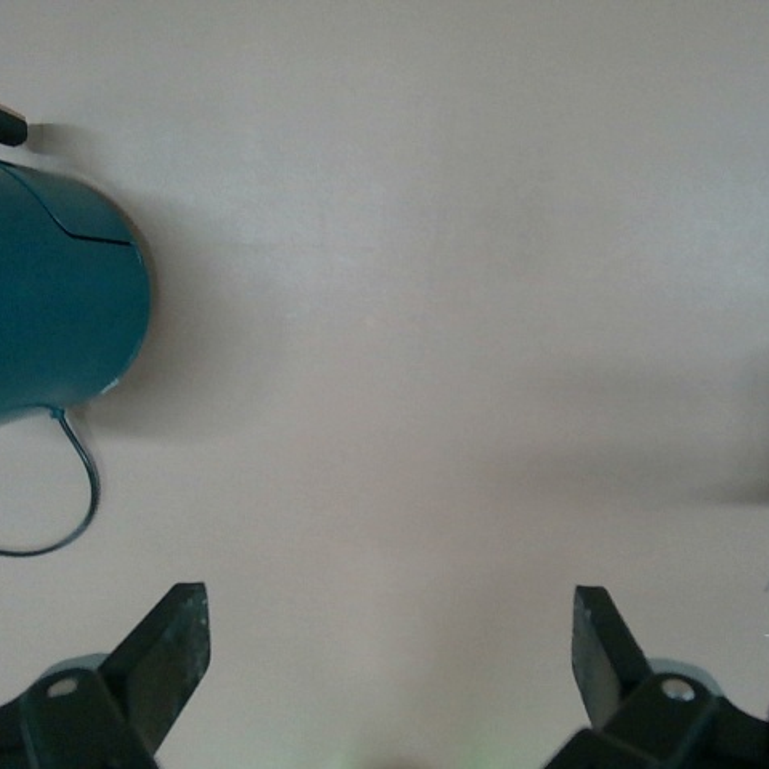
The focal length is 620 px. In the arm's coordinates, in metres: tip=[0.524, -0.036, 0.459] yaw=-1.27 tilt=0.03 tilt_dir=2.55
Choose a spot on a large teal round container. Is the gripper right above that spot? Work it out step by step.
Large teal round container: pixel (31, 287)
Spot straight below the gripper: (432, 402)
Gap right in the image ≈ -0.282 m
Gap up in the image ≈ 0.110 m
Image right, in the arm's axes = (cos(yaw), sin(yaw)) = (cos(-1.27), sin(-1.27)) = (0.296, -0.955)
Image up, in the arm's axes = (-sin(yaw), cos(yaw)) = (0.955, 0.296)
Move = gap right × image right + gap up × image up = -0.282 × (0.296, -0.955) + 0.110 × (0.955, 0.296) = (0.022, 0.302) m
Goal = tip + move = (0.524, -0.036) + (0.022, 0.302) = (0.546, 0.266) m
Length of the move = √(0.022² + 0.302²) = 0.303 m
Lined up (within 0.02 m)? 0.303 ≥ 0.02, so no
